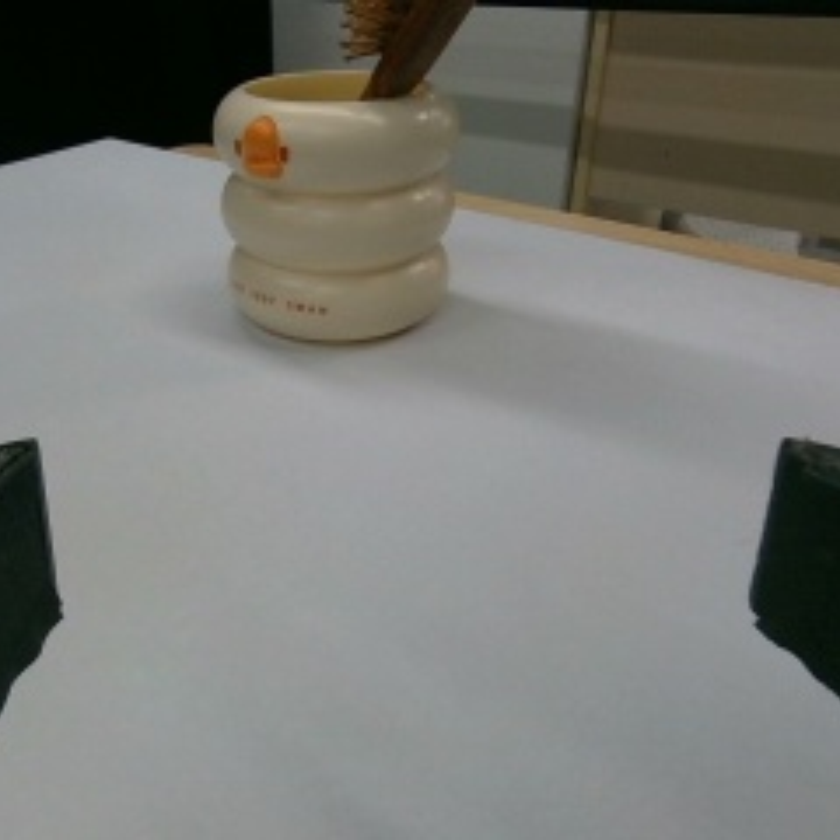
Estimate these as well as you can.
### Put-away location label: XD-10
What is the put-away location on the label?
The put-away location is XD-10.

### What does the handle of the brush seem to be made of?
The brush handle seems to be made of wood.

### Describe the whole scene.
A cream-coloured container shaped like three stacked rings stands on a white surface, with a brown brush sticking out of it. Two dark gripper fingers show at the left and right edges. Behind the surface there is a dark area on the left and beige and grey striped panels on the right.

### Edge to edge, how wide is the cup at pixel [337, 208]? Roughly is fine.
Looks like 4 in.

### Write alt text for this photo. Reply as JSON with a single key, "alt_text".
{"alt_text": "A cream ringed holder with an orange beak-like detail and a brush inside, standing on a white surface between two dark gripper fingers."}

